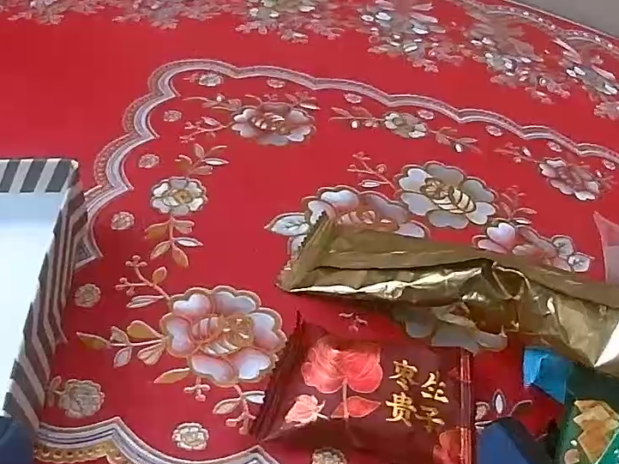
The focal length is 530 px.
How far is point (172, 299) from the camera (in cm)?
21.6
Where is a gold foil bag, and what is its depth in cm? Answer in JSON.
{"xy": [604, 328], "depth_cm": 15.9}
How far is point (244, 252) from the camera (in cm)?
23.5
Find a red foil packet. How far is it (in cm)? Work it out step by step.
Position in the image: (395, 401)
Endpoints: (362, 451), (387, 336)
Size in the image = sqrt((387 - 362)^2 + (451 - 336)^2) = 118 px
Real size ≈ 4.2 cm
Distance from the camera = focal length * real size / size in the image = 530 * 4.2 / 118 = 18.9 cm
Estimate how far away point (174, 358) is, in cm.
19.8
